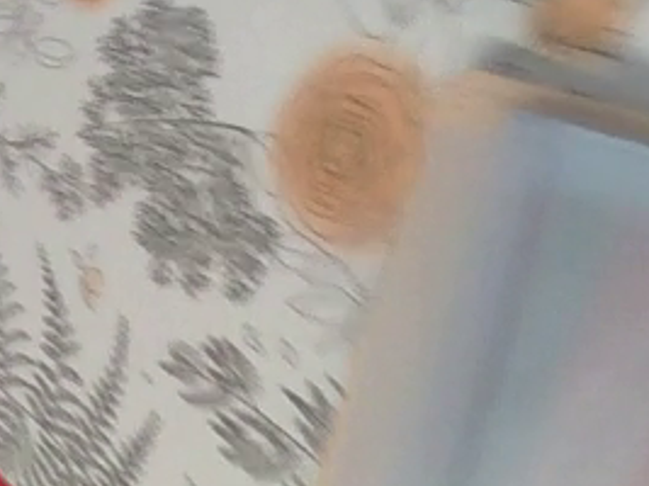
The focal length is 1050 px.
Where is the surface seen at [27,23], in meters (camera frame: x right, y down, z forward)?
(-0.088, -0.066, 0.304)

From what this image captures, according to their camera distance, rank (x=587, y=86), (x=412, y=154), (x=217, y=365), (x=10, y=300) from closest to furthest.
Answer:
(x=587, y=86) < (x=412, y=154) < (x=217, y=365) < (x=10, y=300)

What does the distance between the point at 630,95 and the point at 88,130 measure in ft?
0.481

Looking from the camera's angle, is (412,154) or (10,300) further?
(10,300)

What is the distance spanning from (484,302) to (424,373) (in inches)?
0.78

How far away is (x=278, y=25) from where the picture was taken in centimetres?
24.3

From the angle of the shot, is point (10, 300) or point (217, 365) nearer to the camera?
point (217, 365)

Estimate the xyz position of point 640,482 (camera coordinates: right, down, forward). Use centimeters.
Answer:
(5.2, 4.1, 19.3)

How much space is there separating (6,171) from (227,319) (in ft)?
0.337

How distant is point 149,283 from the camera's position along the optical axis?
0.270m

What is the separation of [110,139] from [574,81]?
127mm

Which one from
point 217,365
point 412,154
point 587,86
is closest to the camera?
point 587,86

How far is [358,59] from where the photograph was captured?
0.229 metres

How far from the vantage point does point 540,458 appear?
20.4 cm

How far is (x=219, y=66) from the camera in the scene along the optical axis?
25.4cm

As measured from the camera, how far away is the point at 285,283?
24.2 centimetres

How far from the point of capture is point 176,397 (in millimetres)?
264

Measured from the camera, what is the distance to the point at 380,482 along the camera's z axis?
22.5 cm

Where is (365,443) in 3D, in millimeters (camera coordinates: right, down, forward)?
(8, 43, 228)

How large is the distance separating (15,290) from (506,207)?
16.2 cm

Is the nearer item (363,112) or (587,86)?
(587,86)

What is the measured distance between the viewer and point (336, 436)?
23.2cm

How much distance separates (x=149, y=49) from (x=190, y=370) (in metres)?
0.083
